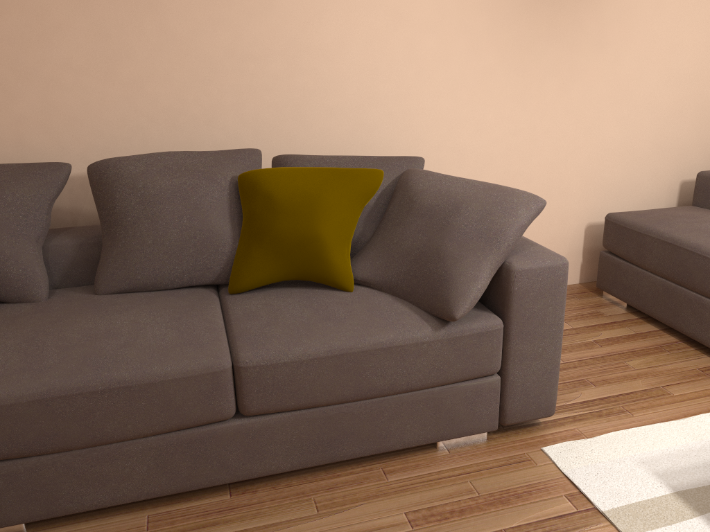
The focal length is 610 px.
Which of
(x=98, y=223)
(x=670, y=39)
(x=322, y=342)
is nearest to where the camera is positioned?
(x=322, y=342)

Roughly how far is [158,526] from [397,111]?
2.40 metres

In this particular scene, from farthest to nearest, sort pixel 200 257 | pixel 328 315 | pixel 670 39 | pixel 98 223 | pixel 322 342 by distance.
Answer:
pixel 670 39 → pixel 98 223 → pixel 200 257 → pixel 328 315 → pixel 322 342

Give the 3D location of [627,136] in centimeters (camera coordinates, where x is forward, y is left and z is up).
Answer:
(392, -173, 82)

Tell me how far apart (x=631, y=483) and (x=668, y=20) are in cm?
289

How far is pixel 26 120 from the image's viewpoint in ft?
9.74

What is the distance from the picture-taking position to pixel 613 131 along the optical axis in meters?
3.88

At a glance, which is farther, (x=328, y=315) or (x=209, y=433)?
(x=328, y=315)

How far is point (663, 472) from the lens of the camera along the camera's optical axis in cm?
228

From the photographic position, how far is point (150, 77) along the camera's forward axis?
3.06 meters

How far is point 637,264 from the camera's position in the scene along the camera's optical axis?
3555mm

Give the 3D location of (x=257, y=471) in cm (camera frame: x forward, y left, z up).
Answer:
(223, 35, -75)

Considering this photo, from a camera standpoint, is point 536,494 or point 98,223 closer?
point 536,494

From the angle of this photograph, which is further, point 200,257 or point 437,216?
point 200,257

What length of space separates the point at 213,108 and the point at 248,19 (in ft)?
1.57

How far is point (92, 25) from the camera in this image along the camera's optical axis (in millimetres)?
2924

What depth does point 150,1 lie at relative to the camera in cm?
296

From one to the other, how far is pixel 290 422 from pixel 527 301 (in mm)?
990

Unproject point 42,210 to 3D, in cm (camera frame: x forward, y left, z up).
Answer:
(268, 136, 24)

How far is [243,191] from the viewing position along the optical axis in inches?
106

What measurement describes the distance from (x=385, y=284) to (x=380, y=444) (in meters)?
0.63

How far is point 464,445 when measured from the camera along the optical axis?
2488 millimetres

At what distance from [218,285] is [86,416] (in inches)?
38.3
